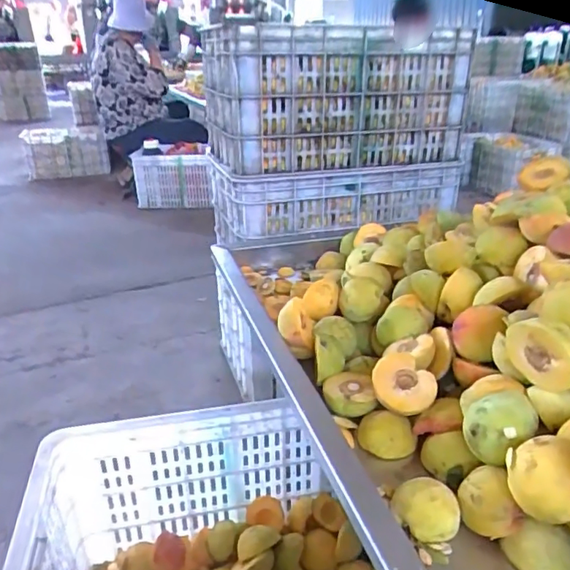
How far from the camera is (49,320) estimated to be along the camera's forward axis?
1.625 meters

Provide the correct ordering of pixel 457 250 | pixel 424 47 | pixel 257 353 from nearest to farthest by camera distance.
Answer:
pixel 457 250, pixel 424 47, pixel 257 353

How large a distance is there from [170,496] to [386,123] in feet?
2.657

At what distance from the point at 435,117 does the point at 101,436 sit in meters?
0.880

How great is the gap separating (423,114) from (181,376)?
86.5 cm

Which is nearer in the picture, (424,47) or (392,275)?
(392,275)

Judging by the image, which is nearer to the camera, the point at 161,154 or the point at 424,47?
the point at 424,47

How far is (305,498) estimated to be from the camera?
0.875 meters

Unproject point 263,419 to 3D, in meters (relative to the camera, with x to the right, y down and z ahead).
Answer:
(-0.033, 0.206, 0.802)

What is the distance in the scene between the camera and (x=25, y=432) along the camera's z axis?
1.151 meters

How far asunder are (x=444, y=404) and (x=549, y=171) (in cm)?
44.0

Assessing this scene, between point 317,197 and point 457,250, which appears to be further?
point 317,197

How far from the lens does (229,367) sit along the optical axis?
140.7 centimetres

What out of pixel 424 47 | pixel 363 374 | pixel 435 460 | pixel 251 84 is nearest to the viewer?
pixel 435 460

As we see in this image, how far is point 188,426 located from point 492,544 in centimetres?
46.2

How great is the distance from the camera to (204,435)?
78.7 centimetres

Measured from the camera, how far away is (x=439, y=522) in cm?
42.5

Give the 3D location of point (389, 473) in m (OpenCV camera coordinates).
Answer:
(0.102, 0.184, 0.512)

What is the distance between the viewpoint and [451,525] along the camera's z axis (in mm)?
426

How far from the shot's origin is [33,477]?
663mm

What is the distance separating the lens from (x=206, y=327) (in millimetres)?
1589

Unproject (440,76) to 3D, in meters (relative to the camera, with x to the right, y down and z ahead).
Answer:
(0.314, -0.422, 1.059)

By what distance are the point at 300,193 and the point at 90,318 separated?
876mm
